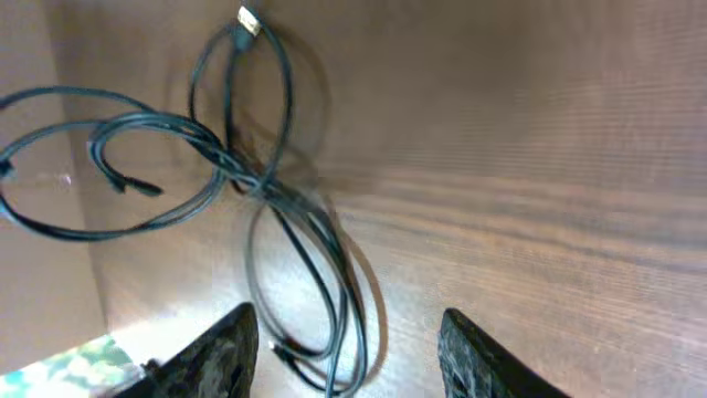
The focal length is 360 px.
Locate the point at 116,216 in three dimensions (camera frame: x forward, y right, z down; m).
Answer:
(0.650, -0.427, 0.034)

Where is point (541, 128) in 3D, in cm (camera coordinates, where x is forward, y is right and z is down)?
(15.3, 8.2, -2.9)

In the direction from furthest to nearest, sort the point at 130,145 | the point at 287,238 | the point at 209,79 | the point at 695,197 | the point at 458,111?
the point at 130,145
the point at 209,79
the point at 287,238
the point at 458,111
the point at 695,197

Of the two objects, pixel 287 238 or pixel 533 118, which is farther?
pixel 287 238

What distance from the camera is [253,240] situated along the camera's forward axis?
33.0 centimetres

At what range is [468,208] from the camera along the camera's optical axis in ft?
0.594

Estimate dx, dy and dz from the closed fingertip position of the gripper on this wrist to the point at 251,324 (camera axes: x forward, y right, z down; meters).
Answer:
(-0.007, -0.024, -0.004)

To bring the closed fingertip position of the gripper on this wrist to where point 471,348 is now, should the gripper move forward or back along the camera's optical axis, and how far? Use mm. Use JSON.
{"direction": "back", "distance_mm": 24}

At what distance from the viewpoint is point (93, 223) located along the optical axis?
805 millimetres

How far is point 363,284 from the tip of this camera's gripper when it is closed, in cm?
14.9

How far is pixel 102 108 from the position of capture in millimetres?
607

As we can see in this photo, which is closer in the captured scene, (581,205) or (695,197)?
(695,197)

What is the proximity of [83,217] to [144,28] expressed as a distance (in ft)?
2.079

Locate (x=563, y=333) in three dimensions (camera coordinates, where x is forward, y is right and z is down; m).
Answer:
(0.159, 0.096, 0.061)

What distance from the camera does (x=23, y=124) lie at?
0.767 metres

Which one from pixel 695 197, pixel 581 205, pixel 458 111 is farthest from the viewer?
pixel 458 111

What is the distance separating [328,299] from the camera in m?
0.266

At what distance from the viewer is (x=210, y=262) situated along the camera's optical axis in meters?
0.404

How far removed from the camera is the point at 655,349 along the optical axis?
13.7cm

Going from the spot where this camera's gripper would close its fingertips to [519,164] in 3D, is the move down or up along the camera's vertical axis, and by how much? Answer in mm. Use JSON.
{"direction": "up", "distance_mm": 50}

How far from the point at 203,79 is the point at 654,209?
0.356 meters

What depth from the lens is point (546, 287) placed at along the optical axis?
162mm

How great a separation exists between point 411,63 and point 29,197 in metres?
0.951

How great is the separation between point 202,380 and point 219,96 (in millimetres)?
314

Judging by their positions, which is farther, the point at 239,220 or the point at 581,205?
the point at 239,220

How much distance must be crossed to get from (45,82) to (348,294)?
0.927m

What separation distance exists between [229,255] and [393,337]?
0.208 metres
